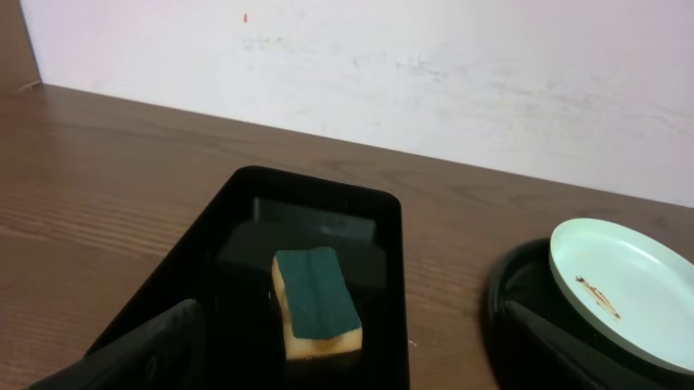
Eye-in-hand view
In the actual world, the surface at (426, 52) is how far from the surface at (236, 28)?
295 mm
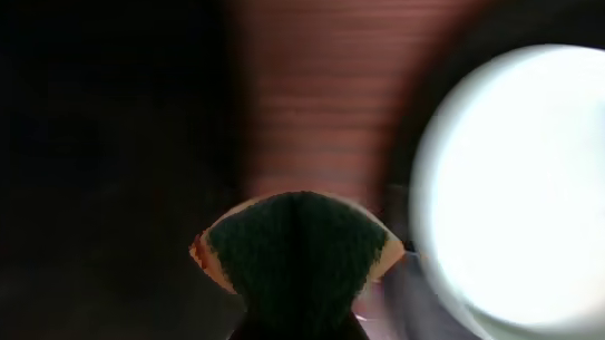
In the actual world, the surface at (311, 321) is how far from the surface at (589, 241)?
234 mm
